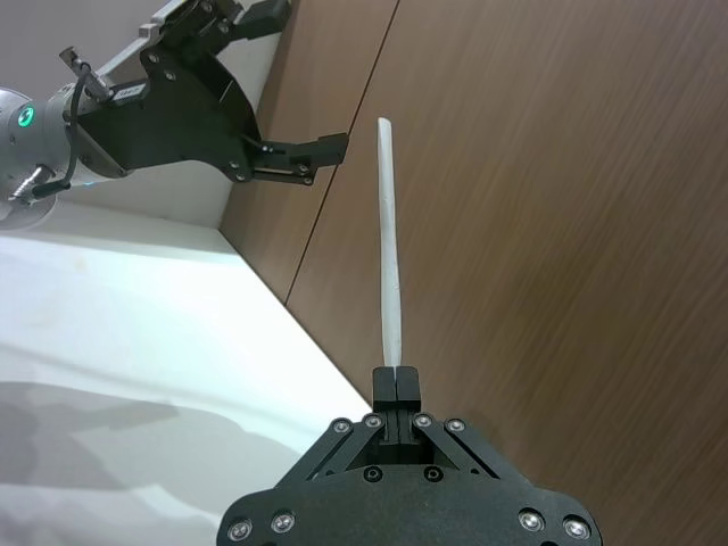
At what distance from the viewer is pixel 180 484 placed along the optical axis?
0.381 meters

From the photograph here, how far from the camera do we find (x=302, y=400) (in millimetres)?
555

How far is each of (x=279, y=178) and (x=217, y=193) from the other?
31.53 inches

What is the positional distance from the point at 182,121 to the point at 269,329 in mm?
479

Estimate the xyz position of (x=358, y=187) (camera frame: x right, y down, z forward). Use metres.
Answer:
(-0.011, -0.130, 0.677)

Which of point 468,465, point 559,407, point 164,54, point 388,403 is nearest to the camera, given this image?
point 468,465

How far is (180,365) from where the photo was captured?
1.726 feet

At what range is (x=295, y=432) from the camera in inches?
19.48

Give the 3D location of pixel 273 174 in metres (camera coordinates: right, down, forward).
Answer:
(-0.056, -0.059, 0.269)

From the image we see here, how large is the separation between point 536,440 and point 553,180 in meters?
0.256

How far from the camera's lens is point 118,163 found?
0.925 ft

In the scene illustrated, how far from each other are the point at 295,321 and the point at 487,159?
16.31 inches

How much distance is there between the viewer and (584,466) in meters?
0.394

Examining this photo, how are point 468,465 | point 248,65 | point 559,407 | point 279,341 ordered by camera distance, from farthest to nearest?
point 248,65 → point 279,341 → point 559,407 → point 468,465

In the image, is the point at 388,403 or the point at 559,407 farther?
the point at 559,407

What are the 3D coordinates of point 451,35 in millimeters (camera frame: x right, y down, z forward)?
(107, -301, 562)

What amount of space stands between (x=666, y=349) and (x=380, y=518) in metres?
0.359

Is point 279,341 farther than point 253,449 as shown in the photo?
Yes

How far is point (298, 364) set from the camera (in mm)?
629

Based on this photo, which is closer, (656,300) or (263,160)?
(263,160)

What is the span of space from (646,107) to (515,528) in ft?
1.364

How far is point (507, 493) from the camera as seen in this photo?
9.2cm

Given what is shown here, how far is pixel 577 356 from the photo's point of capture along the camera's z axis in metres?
0.408
